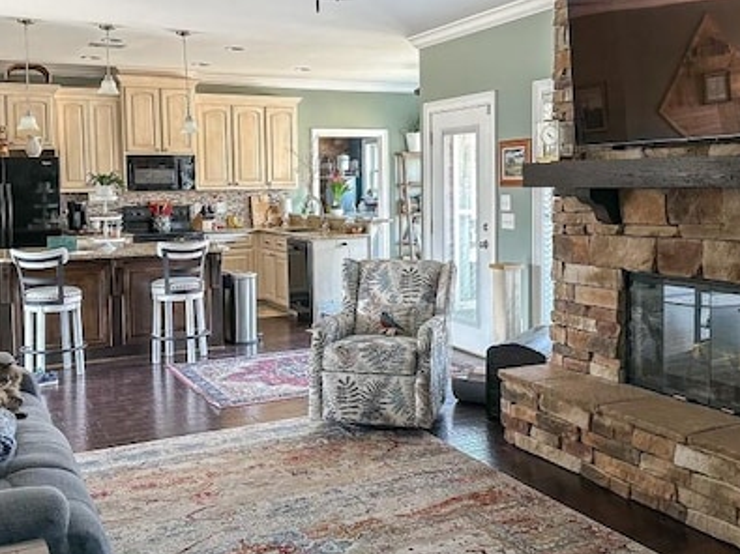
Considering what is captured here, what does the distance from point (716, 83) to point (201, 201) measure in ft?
23.3

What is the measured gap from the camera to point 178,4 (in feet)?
18.7

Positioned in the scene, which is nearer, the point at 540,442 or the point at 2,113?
the point at 540,442

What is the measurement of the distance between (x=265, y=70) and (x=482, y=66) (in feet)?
12.0

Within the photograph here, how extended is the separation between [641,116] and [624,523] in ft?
6.19

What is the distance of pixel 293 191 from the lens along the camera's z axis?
10200 millimetres

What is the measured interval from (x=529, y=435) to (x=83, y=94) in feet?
20.8

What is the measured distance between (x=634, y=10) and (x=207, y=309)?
4.59 m

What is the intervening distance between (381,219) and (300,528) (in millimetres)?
6535

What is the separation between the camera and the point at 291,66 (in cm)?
903

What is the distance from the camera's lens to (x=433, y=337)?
4.88 m

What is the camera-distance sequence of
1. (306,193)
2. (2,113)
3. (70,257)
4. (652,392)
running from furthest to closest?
(306,193)
(2,113)
(70,257)
(652,392)

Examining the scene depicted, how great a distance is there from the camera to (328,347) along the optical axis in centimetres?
501

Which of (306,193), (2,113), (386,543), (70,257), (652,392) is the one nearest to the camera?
(386,543)

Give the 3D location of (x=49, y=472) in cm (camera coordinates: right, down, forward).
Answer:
(-109, 66, 289)

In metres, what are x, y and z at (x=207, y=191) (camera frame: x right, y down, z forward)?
(-1.91, -1.01, 9.70)

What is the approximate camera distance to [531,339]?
531 cm

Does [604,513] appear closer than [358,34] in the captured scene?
Yes

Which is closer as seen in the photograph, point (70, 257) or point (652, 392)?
point (652, 392)

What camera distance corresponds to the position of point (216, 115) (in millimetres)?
9389

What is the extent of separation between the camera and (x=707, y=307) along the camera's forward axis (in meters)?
3.99

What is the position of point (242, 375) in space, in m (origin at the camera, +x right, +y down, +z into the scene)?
(-0.95, 0.73, 6.27)

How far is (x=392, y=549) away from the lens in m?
3.41
